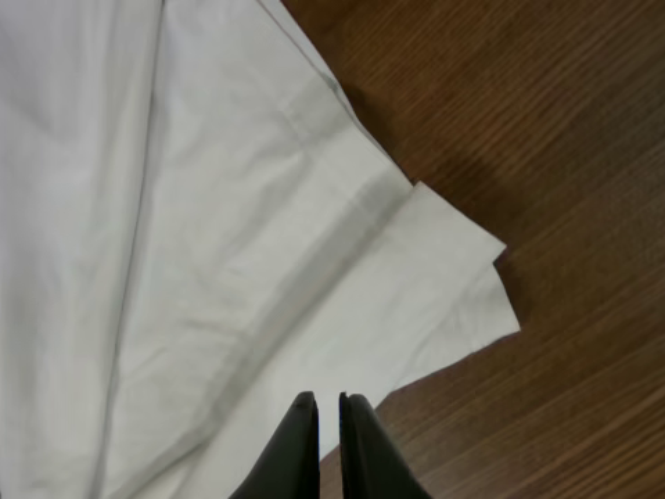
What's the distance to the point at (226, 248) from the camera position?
23.1 cm
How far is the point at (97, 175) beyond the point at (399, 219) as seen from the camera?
5.4 cm
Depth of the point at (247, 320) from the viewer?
23.6 cm
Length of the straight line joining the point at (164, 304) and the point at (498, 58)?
20.4 cm
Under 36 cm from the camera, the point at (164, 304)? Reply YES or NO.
YES
